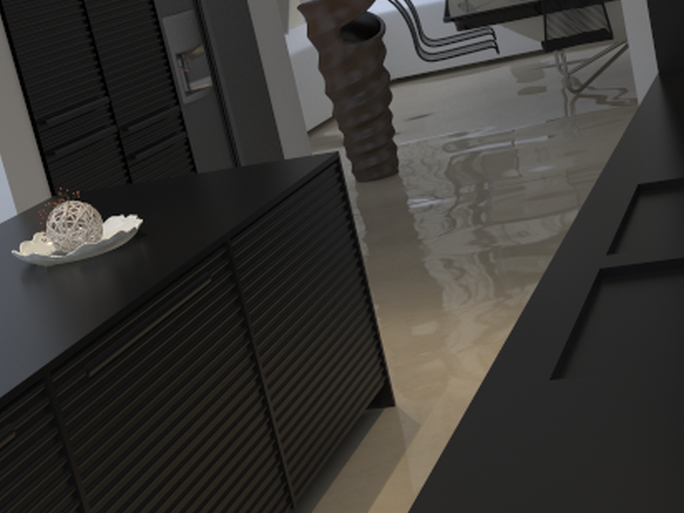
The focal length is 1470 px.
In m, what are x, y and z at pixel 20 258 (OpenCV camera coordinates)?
(-0.81, 0.01, 3.83)

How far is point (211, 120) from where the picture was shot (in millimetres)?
7128

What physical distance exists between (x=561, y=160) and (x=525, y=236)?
1.62m

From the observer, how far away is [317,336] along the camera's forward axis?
425 cm

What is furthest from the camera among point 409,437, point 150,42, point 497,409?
point 150,42

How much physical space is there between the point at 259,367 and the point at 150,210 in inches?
28.4

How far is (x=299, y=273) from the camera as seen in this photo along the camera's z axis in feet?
13.8

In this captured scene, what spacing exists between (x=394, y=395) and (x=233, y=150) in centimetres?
270

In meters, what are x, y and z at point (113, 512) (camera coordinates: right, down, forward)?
(-0.47, 0.52, 3.06)

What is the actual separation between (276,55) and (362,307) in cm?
359

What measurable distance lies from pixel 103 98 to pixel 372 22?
9.62ft

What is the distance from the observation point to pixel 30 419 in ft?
9.27

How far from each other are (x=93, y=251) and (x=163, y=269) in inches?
14.8

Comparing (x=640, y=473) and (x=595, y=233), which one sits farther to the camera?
(x=595, y=233)

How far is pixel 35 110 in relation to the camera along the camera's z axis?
18.8 ft

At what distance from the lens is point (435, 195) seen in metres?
7.94

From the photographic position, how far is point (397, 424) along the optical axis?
4.62 metres

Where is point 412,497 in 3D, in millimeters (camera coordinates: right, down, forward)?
(194, 663, 4035)

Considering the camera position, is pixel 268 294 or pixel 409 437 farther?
pixel 409 437

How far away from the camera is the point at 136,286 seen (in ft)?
11.1

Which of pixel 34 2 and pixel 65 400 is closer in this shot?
pixel 65 400

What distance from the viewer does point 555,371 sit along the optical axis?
2.20 m

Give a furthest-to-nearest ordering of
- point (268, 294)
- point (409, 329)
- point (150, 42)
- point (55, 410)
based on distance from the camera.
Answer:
point (150, 42) → point (409, 329) → point (268, 294) → point (55, 410)
